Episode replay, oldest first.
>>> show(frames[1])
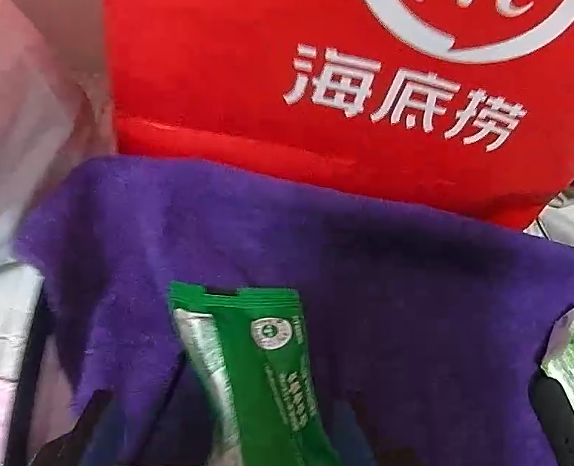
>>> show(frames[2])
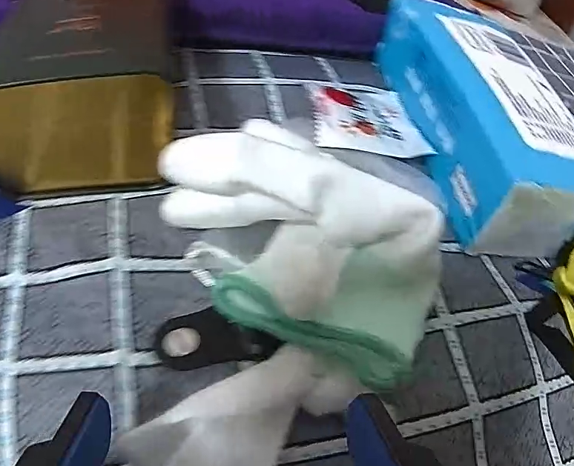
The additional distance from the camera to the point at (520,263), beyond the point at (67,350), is 76 mm.
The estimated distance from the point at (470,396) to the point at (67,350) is 154 mm.
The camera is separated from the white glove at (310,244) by 159 mm.
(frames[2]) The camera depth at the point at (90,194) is 184 mm.
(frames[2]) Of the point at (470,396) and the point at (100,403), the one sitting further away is the point at (470,396).
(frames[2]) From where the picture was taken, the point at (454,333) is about 179 mm away.
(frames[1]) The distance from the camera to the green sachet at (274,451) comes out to 121 mm.
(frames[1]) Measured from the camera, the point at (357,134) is 178 mm away.
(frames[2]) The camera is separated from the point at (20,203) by 174 mm.
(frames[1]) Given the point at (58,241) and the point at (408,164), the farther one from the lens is the point at (408,164).
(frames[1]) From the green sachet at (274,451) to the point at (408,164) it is 130 mm.
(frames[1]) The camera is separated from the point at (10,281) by 176 mm.
